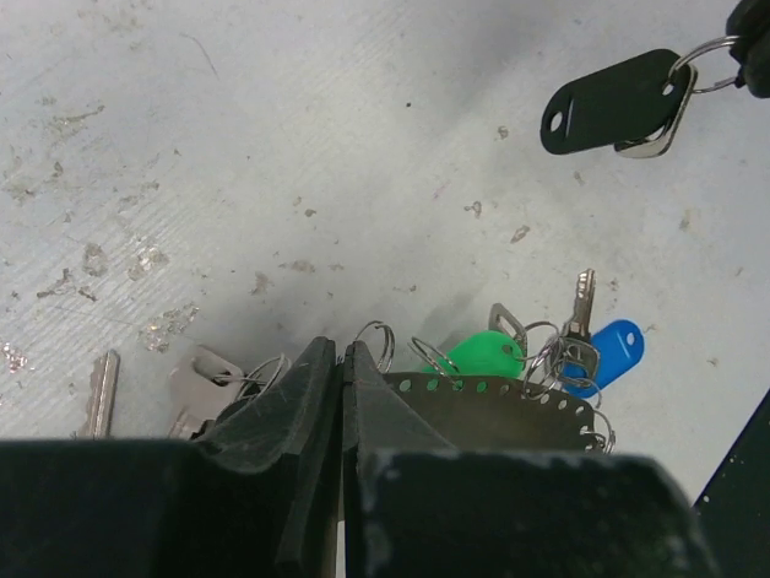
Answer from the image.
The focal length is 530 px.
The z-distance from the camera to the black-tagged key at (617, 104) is 0.14 metres.
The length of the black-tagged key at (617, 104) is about 0.04 metres.
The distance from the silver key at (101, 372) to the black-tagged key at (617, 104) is 0.17 metres.
